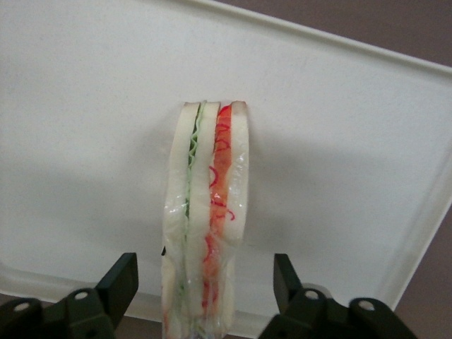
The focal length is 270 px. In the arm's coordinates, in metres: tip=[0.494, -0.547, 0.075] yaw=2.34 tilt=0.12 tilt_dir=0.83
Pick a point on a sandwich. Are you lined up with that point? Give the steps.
Sandwich: pixel (205, 219)
Spot straight below the gripper: (207, 260)
Offset right in the image: about 0.000 m
Offset up in the image: about 0.027 m
Image right, in the arm's axes = (cos(yaw), sin(yaw)) = (cos(2.34), sin(2.34)) = (-0.696, 0.718)
Image up, in the arm's axes = (-sin(yaw), cos(yaw)) = (-0.718, -0.696)
Move = offset right * image right + offset up * image up = 0.000 * (-0.696, 0.718) + 0.027 * (-0.718, -0.696) = (-0.019, -0.019) m
Goal = tip + move = (0.494, -0.547) + (-0.019, -0.019) = (0.475, -0.566) m
Distance to move = sqrt((-0.019)^2 + (-0.019)^2) = 0.027 m
Lined up (within 0.02 m)? 0.027 >= 0.02, so no
